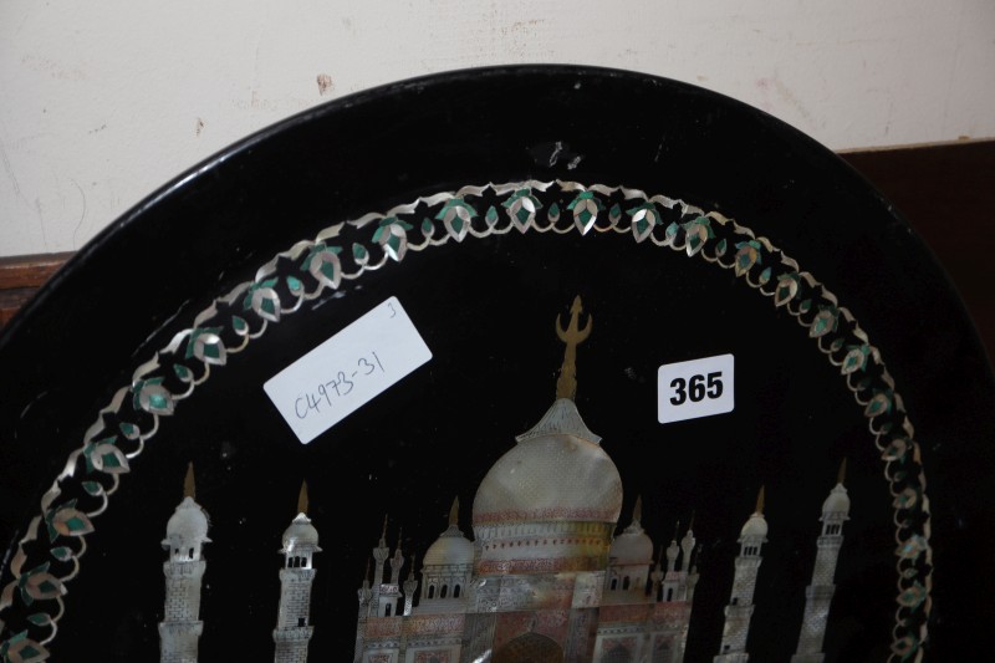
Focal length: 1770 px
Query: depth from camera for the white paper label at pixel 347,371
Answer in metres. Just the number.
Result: 0.703
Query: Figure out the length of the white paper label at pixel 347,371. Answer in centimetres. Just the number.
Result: 6.3
